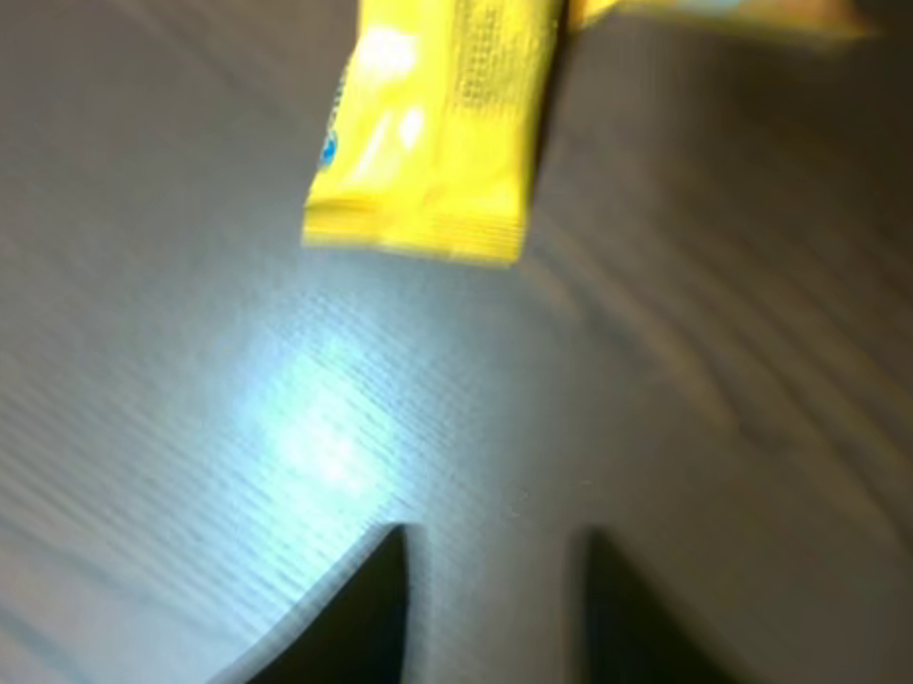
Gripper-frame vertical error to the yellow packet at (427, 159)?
The TCP, moving up or down in gripper coordinates to center on the yellow packet at (427, 159), needs to go 37 mm up.

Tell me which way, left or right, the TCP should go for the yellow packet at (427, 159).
The yellow packet at (427, 159) lies to the gripper's left.

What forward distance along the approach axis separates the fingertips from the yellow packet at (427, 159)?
Ignoring sideways offset, the yellow packet at (427, 159) is ahead of the fingertips along the approach axis by 105 mm.

